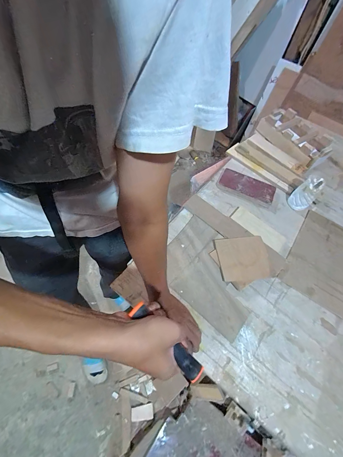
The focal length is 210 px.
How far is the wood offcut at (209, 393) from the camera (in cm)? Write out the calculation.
Endpoints: (190, 388), (224, 395)
Real size ~ 14.9 cm
Size in the image = sqrt((224 - 190)**2 + (395 - 388)**2) = 35 px
Distance from the camera = focal length * real size / size in the image = 210 * 14.9 / 35 = 89.4 cm
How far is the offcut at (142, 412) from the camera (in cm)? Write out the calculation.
Endpoints: (131, 412), (153, 412)
Real size ~ 10.3 cm
Size in the image = 153 - 131 = 22 px
Distance from the camera = focal length * real size / size in the image = 210 * 10.3 / 22 = 98.3 cm
